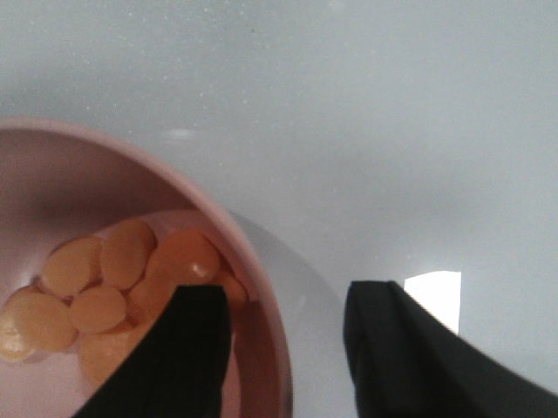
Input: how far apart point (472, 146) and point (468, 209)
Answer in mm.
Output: 23 millimeters
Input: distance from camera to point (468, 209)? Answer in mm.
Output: 157 millimeters
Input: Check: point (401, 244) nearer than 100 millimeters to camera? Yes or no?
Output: No
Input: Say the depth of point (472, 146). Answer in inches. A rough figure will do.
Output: 6 inches
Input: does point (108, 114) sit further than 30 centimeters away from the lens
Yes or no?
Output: No
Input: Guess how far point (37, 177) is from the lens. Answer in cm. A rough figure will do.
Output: 14 centimeters
